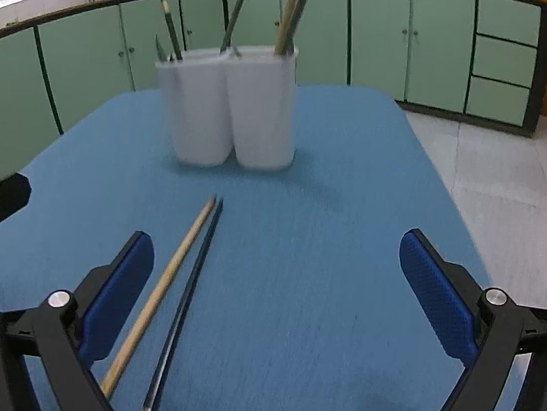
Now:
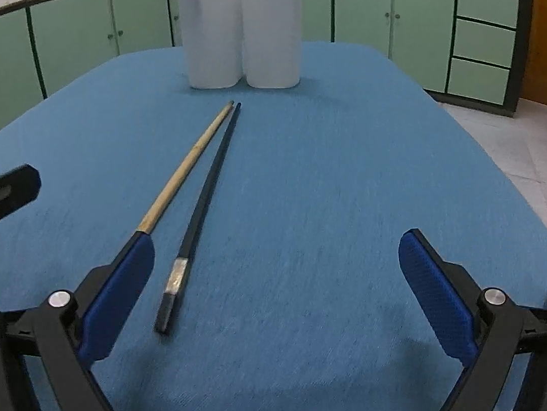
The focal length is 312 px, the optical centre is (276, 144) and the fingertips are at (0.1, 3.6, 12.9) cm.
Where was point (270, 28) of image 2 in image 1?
[260, 107]
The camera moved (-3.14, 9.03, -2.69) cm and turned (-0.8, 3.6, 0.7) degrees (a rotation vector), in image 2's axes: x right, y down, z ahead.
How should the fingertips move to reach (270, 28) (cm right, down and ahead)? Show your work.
In image 1: (260, 107)
Lens distortion: too large to triangulate
Depth ≈ 33.8 cm
Right of the camera ≈ -0.6 cm
Down from the camera ≈ -13.2 cm
Offset = (right, down, depth) − fingertips = (-0.6, -13.2, 33.8) − (0.1, 3.6, 12.9) = (-0.7, -16.8, 20.9) cm
Would closing now pinch that exact spot? no
